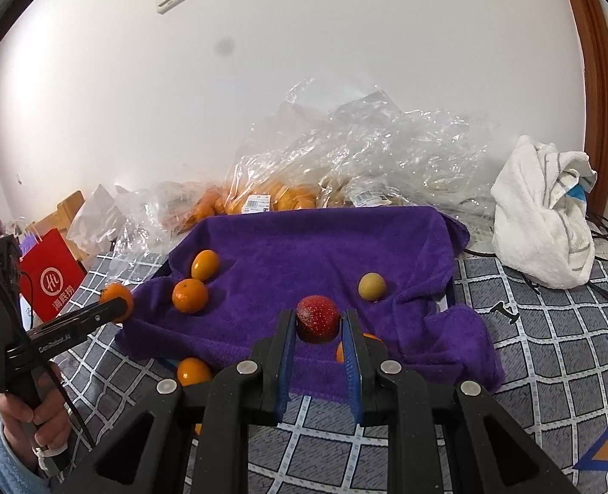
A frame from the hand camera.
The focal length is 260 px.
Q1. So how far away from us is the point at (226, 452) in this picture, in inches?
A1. 1.7

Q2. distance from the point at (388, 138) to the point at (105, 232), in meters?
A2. 0.669

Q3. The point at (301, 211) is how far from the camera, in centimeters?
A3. 33.7

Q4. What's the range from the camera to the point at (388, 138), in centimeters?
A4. 34.9

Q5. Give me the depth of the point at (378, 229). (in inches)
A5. 11.9

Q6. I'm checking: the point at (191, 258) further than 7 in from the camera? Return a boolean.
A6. true

